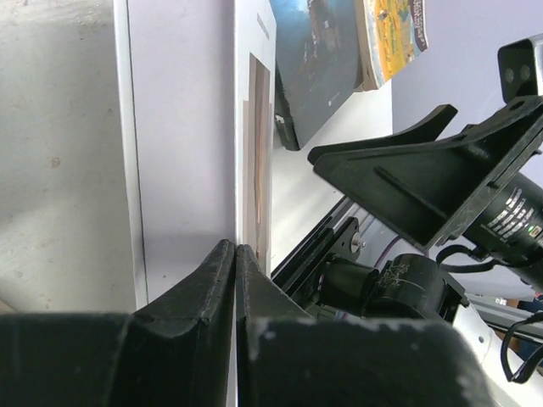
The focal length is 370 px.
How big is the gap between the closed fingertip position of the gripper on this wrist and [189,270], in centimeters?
2.0

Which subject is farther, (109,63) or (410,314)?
(410,314)

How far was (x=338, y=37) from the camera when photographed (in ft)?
1.206

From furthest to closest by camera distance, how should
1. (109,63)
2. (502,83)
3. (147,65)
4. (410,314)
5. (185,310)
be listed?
(410,314) > (502,83) > (109,63) > (147,65) > (185,310)

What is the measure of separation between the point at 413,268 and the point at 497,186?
0.206 m

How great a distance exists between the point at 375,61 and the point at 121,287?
0.363 m

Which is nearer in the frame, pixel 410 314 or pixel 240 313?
pixel 240 313

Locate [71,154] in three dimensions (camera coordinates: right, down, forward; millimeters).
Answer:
(-111, -27, 196)

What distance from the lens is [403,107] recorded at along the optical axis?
620 mm

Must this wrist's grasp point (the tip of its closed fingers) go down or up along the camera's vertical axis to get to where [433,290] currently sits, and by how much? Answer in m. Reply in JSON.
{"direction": "down", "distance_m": 0.070}

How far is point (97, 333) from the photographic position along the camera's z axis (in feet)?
0.102

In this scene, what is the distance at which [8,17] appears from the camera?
0.162 m

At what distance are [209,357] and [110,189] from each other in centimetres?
17.4

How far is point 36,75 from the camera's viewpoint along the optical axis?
0.576 ft

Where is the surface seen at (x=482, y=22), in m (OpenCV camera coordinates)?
(0.280, -0.241, 0.506)

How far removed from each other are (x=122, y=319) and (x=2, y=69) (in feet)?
0.613

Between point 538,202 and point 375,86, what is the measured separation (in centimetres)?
24.1

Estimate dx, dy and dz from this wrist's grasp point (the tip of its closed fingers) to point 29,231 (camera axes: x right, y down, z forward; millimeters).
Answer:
(-113, -4, 35)

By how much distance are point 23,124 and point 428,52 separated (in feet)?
1.830

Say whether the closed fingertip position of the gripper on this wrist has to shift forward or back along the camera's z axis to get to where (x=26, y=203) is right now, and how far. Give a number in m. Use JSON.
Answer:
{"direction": "forward", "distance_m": 0.033}

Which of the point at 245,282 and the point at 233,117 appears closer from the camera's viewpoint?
the point at 245,282

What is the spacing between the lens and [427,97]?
59.3 centimetres

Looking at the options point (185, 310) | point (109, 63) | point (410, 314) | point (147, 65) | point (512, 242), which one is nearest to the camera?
point (185, 310)

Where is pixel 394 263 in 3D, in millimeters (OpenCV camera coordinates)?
(136, 67, 417)

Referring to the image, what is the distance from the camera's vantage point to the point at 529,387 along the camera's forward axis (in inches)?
15.07

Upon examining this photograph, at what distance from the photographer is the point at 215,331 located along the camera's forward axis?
0.082 metres

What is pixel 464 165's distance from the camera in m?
0.217
